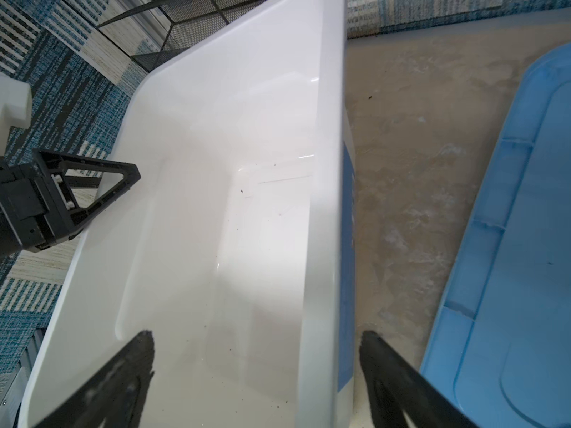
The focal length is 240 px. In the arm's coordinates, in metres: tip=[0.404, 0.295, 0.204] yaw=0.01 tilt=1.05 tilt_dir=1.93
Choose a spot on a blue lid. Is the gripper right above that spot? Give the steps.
Blue lid: pixel (514, 360)
Going straight down, the gripper lands at: (350, 346)
Offset right in the picture ≈ 0.114 m
Offset up in the picture ≈ -0.009 m
Picture right, in the arm's axes = (cos(yaw), sin(yaw)) = (cos(0.01), sin(0.01)) = (1.000, 0.010)
Picture up, in the arm's axes = (-sin(yaw), cos(yaw)) = (-0.010, 1.000)
Move = offset right * picture right + offset up * picture up = 0.114 * (1.000, 0.010) + (-0.009) * (-0.010, 1.000) = (0.114, -0.008) m
New position = tip + move = (0.404, 0.295) + (0.114, -0.008) = (0.518, 0.287) m
Distance to move = sqrt(0.114^2 + (-0.008)^2) = 0.114 m
Lined up (within 0.02 m)? 0.114 >= 0.02, so no
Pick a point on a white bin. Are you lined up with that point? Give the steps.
White bin: pixel (212, 259)
Going straight down, the gripper lands at: (350, 346)
Offset right in the picture ≈ -0.162 m
Offset up in the picture ≈ 0.102 m
Picture right, in the arm's axes = (cos(yaw), sin(yaw)) = (cos(0.01), sin(0.01)) = (1.000, 0.010)
Picture up, in the arm's axes = (-sin(yaw), cos(yaw)) = (-0.010, 1.000)
Move = offset right * picture right + offset up * picture up = -0.162 * (1.000, 0.010) + 0.102 * (-0.010, 1.000) = (-0.163, 0.100) m
New position = tip + move = (0.404, 0.295) + (-0.163, 0.100) = (0.241, 0.395) m
Distance to move = sqrt((-0.163)^2 + 0.100^2) = 0.191 m
Lined up (within 0.02 m)? 0.191 >= 0.02, so no
